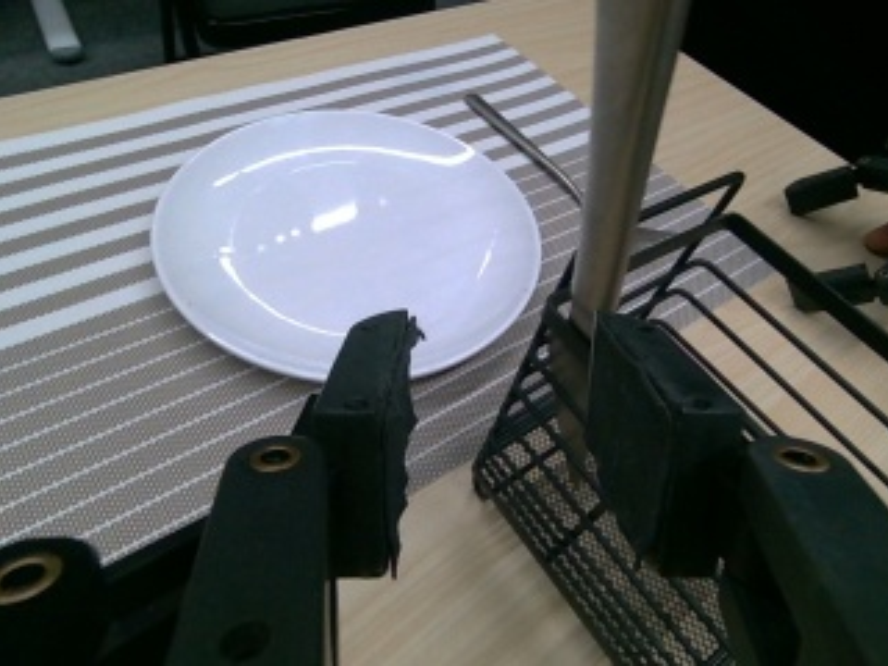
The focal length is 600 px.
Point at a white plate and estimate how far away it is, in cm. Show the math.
Position in the image: (339, 217)
Edge pixels: (154, 245), (539, 245)
Size in pixels = 539 - 154 = 385 px
Physical size ≈ 19.7 cm
Distance = focal length × physical size / size in pixels = 600 × 19.7 / 385 = 30.7 cm
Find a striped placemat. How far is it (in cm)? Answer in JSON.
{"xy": [62, 412], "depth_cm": 25.2}
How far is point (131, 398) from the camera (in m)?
0.26
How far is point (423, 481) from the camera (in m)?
0.26
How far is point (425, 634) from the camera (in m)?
0.22
